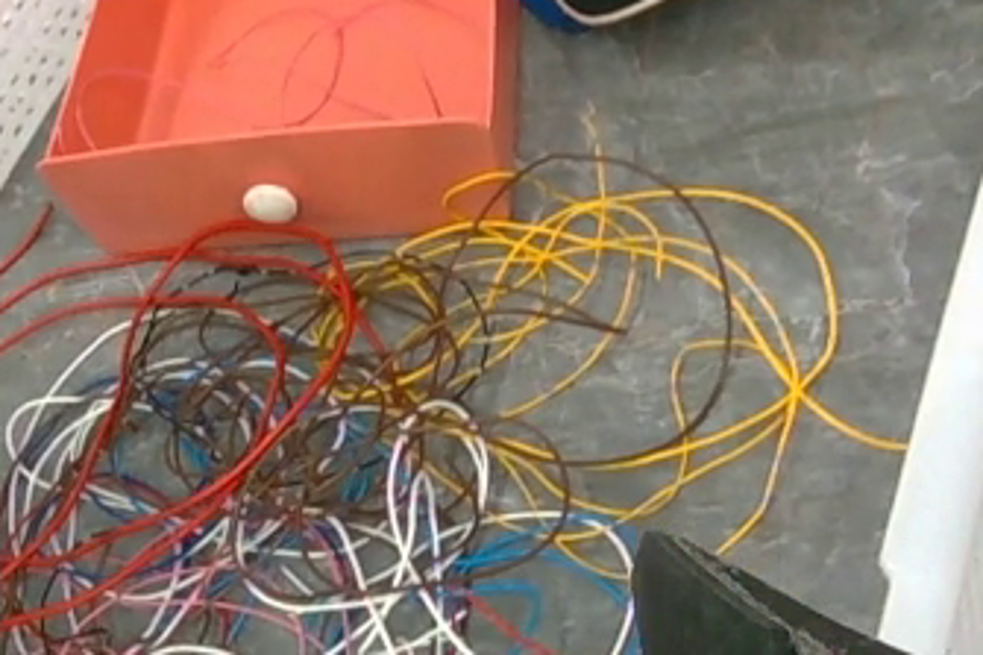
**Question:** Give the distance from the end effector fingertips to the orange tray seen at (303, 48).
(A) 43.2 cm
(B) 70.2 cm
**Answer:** A

